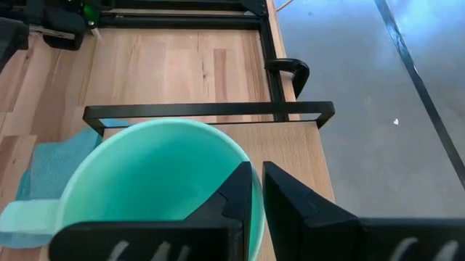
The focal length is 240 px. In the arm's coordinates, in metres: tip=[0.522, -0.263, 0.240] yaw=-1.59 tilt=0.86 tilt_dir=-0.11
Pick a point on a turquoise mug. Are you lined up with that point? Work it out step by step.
Turquoise mug: pixel (155, 170)
Spot straight below the gripper: (226, 228)
Offset right in the image ≈ -0.055 m
Offset up in the image ≈ 0.010 m
Image right, in the arm's axes = (cos(yaw), sin(yaw)) = (cos(-1.59), sin(-1.59)) = (-0.019, -1.000)
Image up, in the arm's axes = (-sin(yaw), cos(yaw)) = (1.000, -0.019)
Move = offset right × image right + offset up × image up = -0.055 × (-0.019, -1.000) + 0.010 × (1.000, -0.019) = (0.011, 0.055) m
Target = tip + move = (0.522, -0.263) + (0.011, 0.055) = (0.533, -0.208) m
Length of the move = √(0.011² + 0.055²) = 0.056 m
Lined up (within 0.02 m)? 0.056 ≥ 0.02, so no
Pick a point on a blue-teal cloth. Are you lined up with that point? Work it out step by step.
Blue-teal cloth: pixel (59, 156)
Spot straight below the gripper: (226, 228)
Offset right in the image ≈ -0.208 m
Offset up in the image ≈ 0.071 m
Image right, in the arm's axes = (cos(yaw), sin(yaw)) = (cos(-1.59), sin(-1.59)) = (-0.019, -1.000)
Image up, in the arm's axes = (-sin(yaw), cos(yaw)) = (1.000, -0.019)
Move = offset right × image right + offset up × image up = -0.208 × (-0.019, -1.000) + 0.071 × (1.000, -0.019) = (0.075, 0.207) m
Target = tip + move = (0.522, -0.263) + (0.075, 0.207) = (0.597, -0.056) m
Length of the move = √(0.075² + 0.207²) = 0.220 m
Lined up (within 0.02 m)? 0.220 ≥ 0.02, so no
